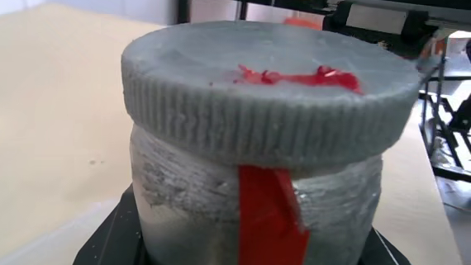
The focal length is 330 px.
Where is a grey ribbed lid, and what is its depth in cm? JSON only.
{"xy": [293, 129], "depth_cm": 5.2}
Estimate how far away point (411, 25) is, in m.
0.10
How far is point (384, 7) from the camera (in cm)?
10.7
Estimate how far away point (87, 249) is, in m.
0.06
